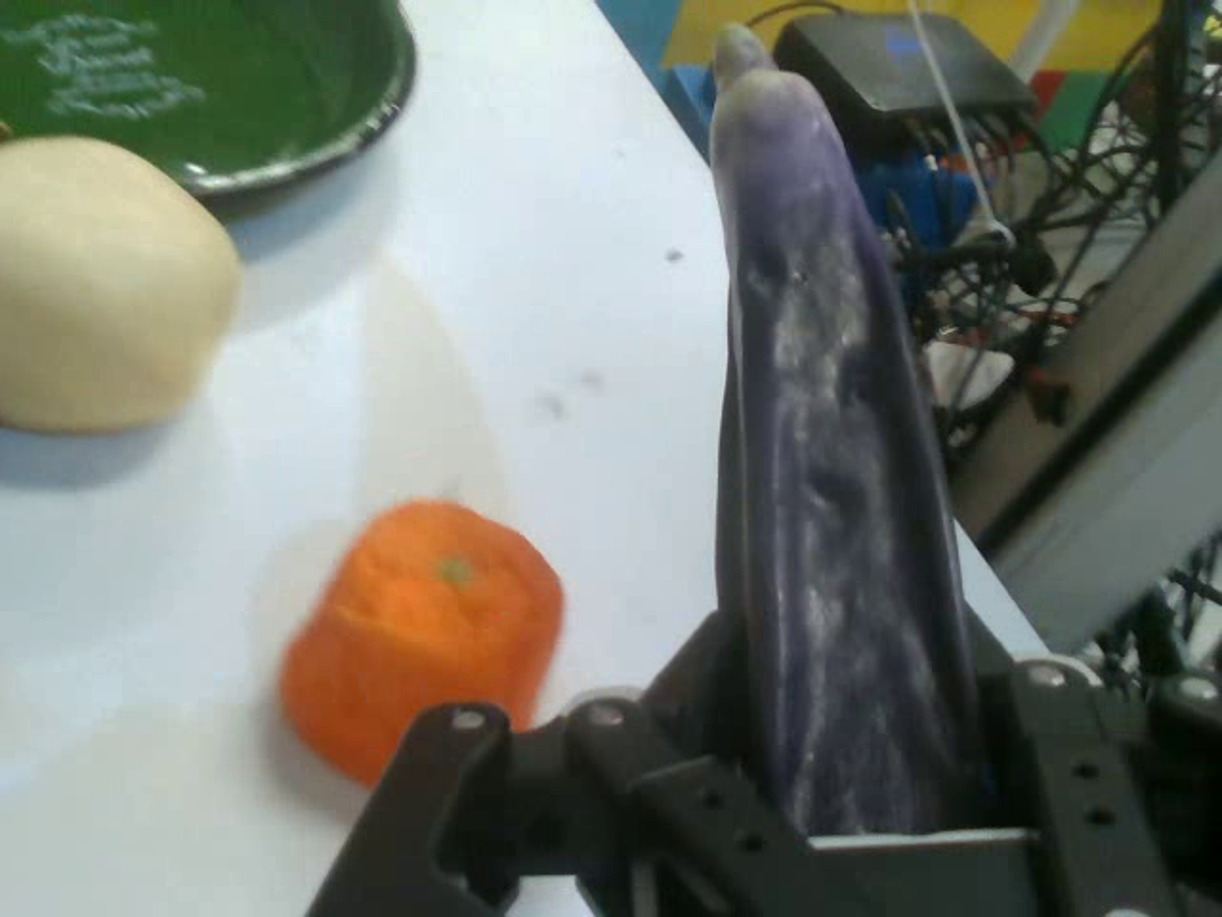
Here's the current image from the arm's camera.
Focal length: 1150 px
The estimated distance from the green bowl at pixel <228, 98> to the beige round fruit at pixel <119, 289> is 7.1 inches.
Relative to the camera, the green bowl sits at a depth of 16.9 inches.
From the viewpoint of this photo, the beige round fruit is 10.9 inches away.
